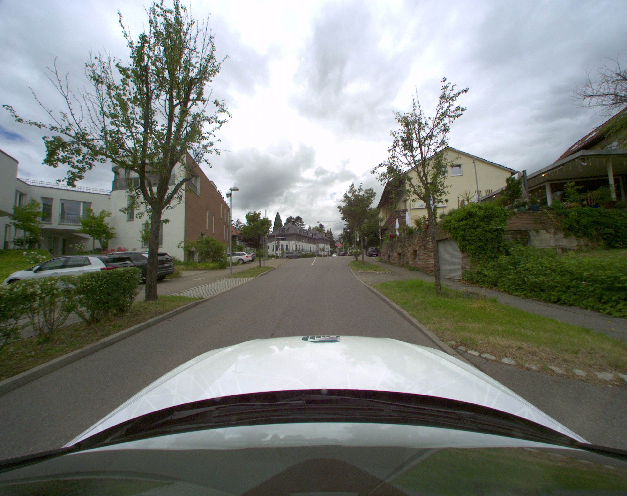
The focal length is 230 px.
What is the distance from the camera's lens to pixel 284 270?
17.9 metres

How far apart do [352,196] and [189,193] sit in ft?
40.2

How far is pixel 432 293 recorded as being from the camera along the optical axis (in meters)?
6.35

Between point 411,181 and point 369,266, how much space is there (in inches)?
411

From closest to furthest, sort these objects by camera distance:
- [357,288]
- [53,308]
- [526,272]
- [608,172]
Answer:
[53,308], [526,272], [357,288], [608,172]

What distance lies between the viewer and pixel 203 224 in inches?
1106

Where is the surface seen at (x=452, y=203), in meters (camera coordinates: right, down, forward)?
(13.60, -4.32, 23.72)

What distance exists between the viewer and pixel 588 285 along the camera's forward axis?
16.8 ft

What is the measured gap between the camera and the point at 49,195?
23.4 meters

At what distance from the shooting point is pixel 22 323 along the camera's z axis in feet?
12.2

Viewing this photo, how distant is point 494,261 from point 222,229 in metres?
37.1

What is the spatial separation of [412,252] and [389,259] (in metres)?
5.90

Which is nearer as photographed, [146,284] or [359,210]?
[146,284]

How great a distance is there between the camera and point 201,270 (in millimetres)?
19126

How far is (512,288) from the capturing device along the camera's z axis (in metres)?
7.30

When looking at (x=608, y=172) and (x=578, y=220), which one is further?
(x=608, y=172)

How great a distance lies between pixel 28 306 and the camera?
366cm

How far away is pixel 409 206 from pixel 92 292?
24.2 meters

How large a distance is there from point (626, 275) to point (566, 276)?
4.14 ft

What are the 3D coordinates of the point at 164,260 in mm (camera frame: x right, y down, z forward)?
(-8011, 723, 12216)

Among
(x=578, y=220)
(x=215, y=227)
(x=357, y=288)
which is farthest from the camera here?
(x=215, y=227)

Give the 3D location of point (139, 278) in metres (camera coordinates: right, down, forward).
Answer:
(-4.50, 0.80, 5.94)

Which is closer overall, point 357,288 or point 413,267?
point 357,288
